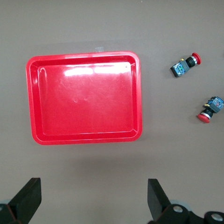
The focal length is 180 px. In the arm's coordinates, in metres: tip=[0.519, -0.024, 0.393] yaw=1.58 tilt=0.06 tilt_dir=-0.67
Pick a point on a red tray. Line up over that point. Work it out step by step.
Red tray: at (84, 93)
Going straight down, the gripper lands at: (107, 117)
Error right in the image ≈ -0.069 m
Error up in the image ≈ 0.076 m
Image right, in the arm's axes = (cos(yaw), sin(yaw)) = (cos(1.58), sin(1.58)) = (-0.009, 1.000)
Image up, in the arm's axes = (-sin(yaw), cos(yaw)) = (-1.000, -0.009)
Move = error right × image right + error up × image up = -0.069 × (-0.009, 1.000) + 0.076 × (-1.000, -0.009) = (-0.075, -0.070) m
Goal = tip + move = (0.519, -0.024) + (-0.075, -0.070) = (0.444, -0.094) m
Distance to move = √((-0.075)² + (-0.070)²) = 0.103 m
Lined up to begin with (within 0.02 m)? 0.103 ≥ 0.02, so no
